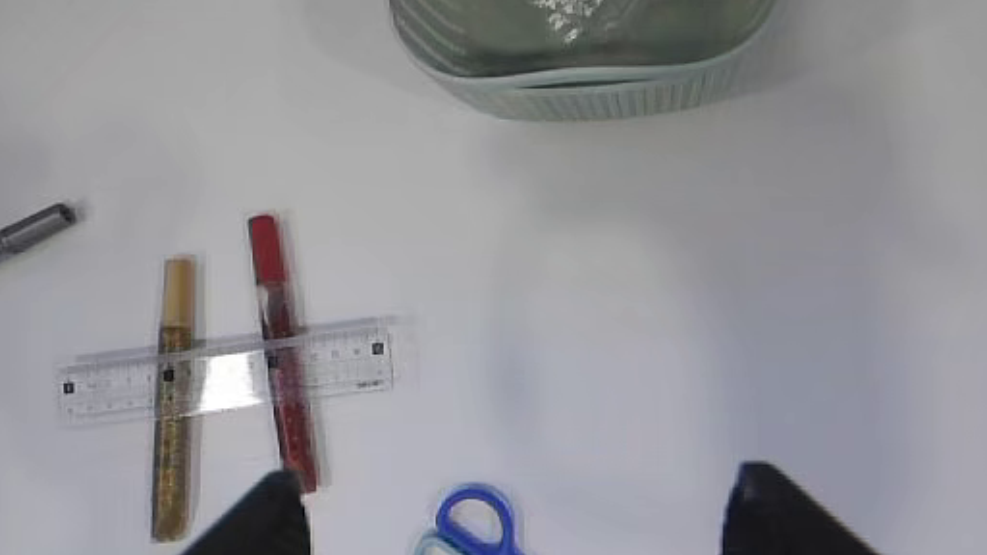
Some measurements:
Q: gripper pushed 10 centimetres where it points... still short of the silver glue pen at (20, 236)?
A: Yes.
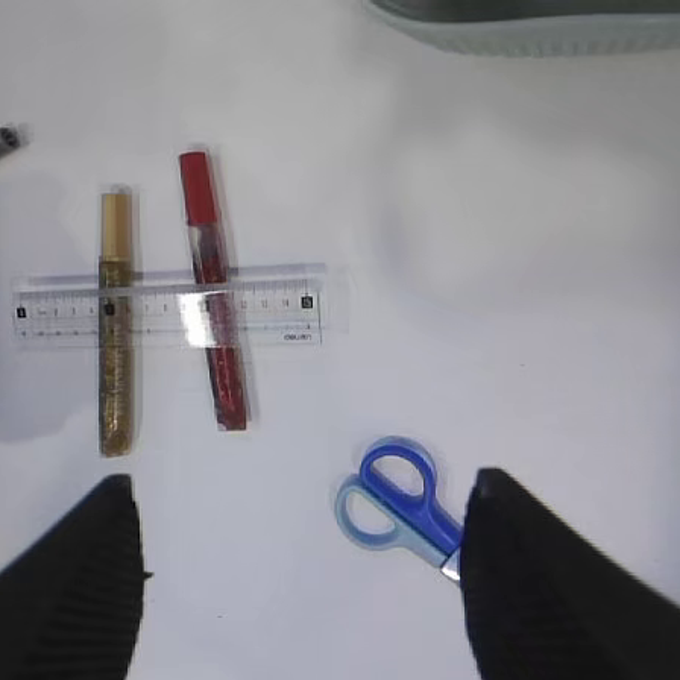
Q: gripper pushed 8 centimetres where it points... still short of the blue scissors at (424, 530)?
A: Yes.
